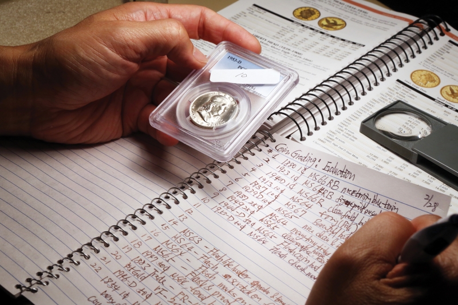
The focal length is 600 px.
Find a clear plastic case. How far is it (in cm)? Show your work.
Location: (221, 103)
Edges: (166, 133), (288, 68)
Apparent span = √((288 − 166)² + (133 − 68)²) = 138 px
Physical span ≈ 8.2 cm
Distance = focal length × physical span ÷ apparent span = 600 × 8.2 ÷ 138 = 35.7 cm
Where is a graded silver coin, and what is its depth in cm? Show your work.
Location: (213, 110)
Edges: (189, 114), (237, 105)
Apparent span = √((237 − 189)² + (114 − 105)²) = 49 px
Physical span ≈ 2.9 cm
Distance = focal length × physical span ÷ apparent span = 600 × 2.9 ÷ 49 = 35.5 cm
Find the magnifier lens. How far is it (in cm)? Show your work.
Location: (403, 125)
Edges: (375, 122), (431, 130)
Apparent span = √((431 − 375)² + (130 − 122)²) = 57 px
Physical span ≈ 3.6 cm
Distance = focal length × physical span ÷ apparent span = 600 × 3.6 ÷ 57 = 37.9 cm
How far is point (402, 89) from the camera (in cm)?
41.3
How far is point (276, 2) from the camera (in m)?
0.50
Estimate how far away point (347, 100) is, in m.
0.40
